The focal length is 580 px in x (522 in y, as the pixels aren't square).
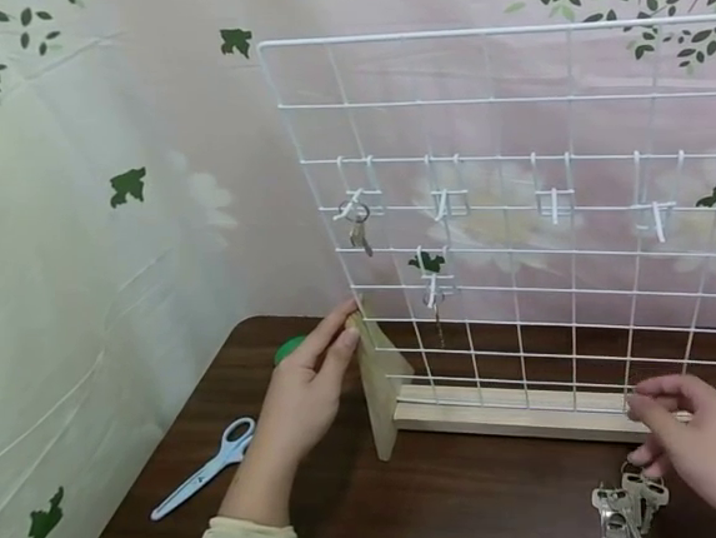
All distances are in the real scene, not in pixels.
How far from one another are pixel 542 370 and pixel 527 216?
208mm

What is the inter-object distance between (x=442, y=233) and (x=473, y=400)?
0.207 m

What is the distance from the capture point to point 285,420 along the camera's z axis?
1.630 feet

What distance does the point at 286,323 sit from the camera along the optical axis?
2.997 ft

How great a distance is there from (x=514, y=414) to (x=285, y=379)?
0.824 ft

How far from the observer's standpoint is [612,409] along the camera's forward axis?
1.887 ft

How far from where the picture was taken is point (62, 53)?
55.2cm

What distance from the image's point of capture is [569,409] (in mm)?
591

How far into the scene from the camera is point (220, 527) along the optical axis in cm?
47.7

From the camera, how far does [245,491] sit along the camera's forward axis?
0.488 metres

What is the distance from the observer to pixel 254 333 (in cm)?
86.7

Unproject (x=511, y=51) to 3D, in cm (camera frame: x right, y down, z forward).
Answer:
(12.0, -19.1, 42.8)

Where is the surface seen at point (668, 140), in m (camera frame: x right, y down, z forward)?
(0.263, -0.120, 0.445)

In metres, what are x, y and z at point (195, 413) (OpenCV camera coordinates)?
(-0.187, 0.188, 0.763)

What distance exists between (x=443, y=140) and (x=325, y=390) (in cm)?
26.7

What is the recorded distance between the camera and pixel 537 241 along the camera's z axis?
594 millimetres
